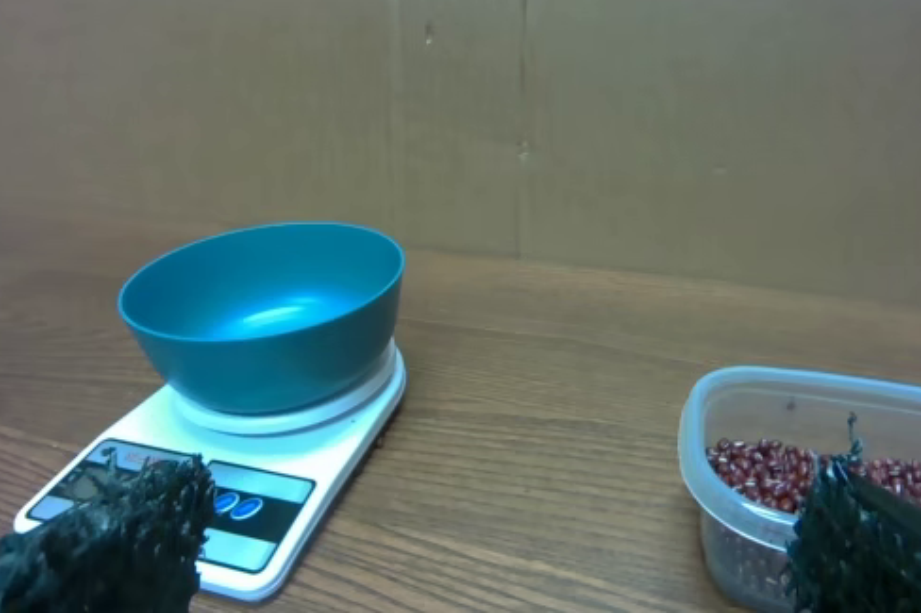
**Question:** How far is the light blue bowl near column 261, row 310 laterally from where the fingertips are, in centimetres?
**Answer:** left: 18.5

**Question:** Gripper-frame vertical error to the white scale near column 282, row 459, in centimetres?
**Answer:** down: 16.7

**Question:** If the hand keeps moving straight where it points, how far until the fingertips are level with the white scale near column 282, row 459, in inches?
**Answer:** 7.7

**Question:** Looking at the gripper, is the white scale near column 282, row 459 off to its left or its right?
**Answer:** left

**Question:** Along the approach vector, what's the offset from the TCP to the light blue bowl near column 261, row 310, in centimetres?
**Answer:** 32.2

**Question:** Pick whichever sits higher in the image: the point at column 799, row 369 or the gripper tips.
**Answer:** the point at column 799, row 369

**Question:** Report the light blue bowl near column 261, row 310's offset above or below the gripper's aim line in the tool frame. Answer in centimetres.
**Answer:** down: 14.1

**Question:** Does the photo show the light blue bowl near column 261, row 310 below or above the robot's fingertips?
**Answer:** above

